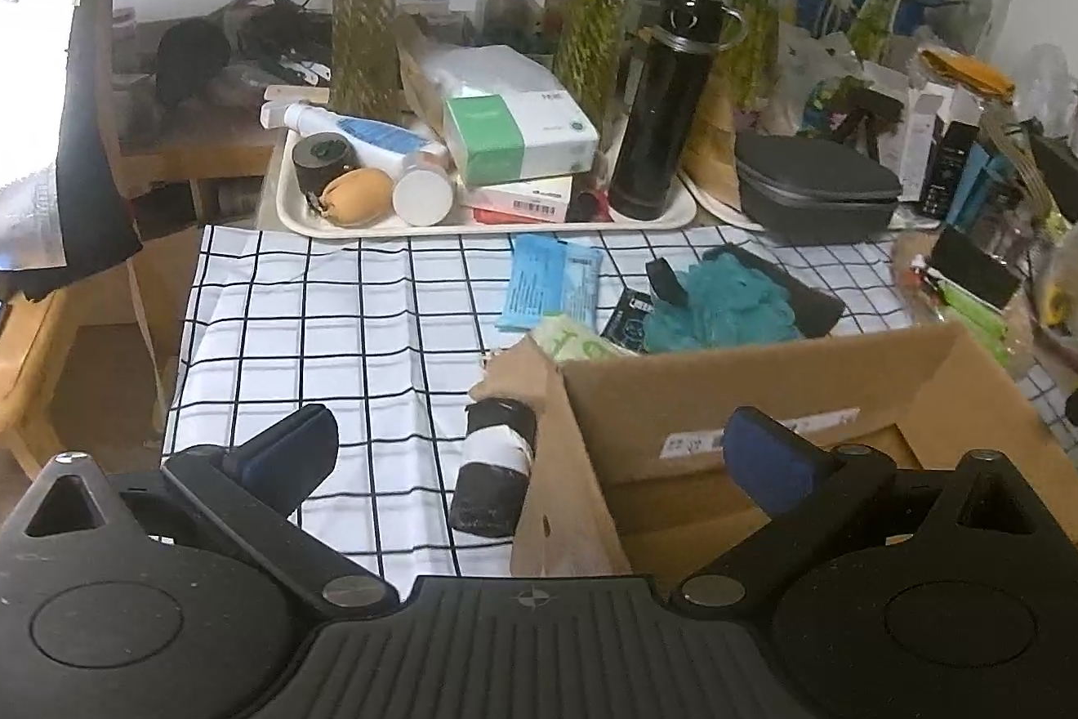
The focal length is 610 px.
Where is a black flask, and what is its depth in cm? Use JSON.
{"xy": [684, 38], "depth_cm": 50.9}
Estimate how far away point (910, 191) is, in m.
0.73
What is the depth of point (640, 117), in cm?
57.4
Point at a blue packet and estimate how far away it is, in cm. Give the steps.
Location: (553, 274)
Edge pixels: (510, 281), (597, 291)
Apparent size = √((597 - 510)² + (291 - 281)²) = 88 px
Actual size ≈ 7.5 cm
Depth = focal length × actual size / apparent size = 610 × 7.5 / 88 = 52.0 cm
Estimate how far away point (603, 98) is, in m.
0.68
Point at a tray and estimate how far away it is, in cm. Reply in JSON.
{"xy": [290, 201], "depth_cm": 54.3}
